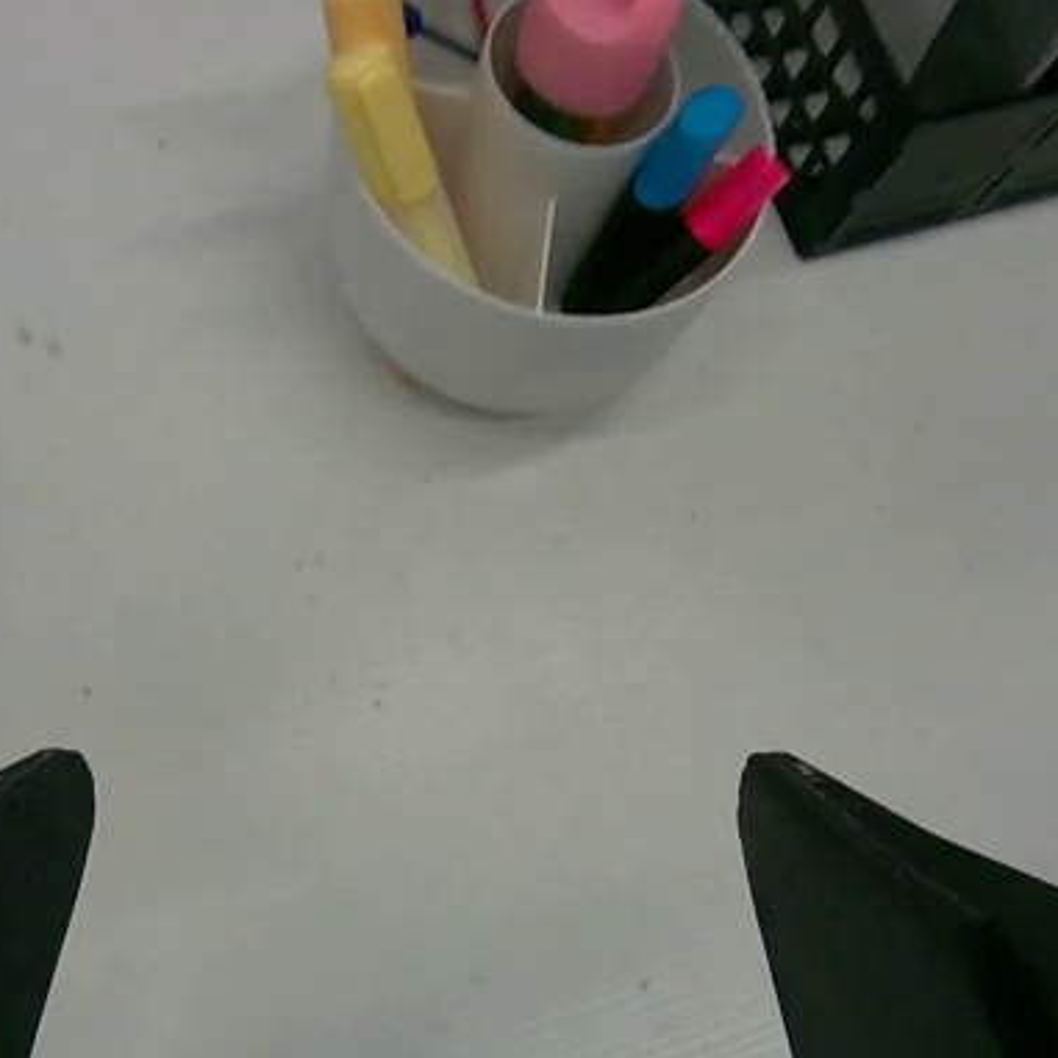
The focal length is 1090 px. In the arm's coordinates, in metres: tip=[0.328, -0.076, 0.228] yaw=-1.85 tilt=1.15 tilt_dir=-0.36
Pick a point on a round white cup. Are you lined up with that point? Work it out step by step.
Round white cup: pixel (492, 354)
Where the gripper would land if lowered vertically: (322, 869)
Offset right in the image ≈ 0.050 m
Offset up in the image ≈ 0.165 m
Image right, in the arm's axes = (cos(yaw), sin(yaw)) = (cos(-1.85), sin(-1.85)) = (-0.276, -0.961)
Image up, in the arm's axes = (-sin(yaw), cos(yaw)) = (0.961, -0.276)
Move = offset right · image right + offset up · image up = 0.050 · (-0.276, -0.961) + 0.165 · (0.961, -0.276) = (0.145, -0.094) m
New position = tip + move = (0.328, -0.076) + (0.145, -0.094) = (0.473, -0.170) m
Distance to move = √(0.145² + (-0.094)²) = 0.173 m
Lined up (within 0.02 m)? 0.173 ≥ 0.02, so no
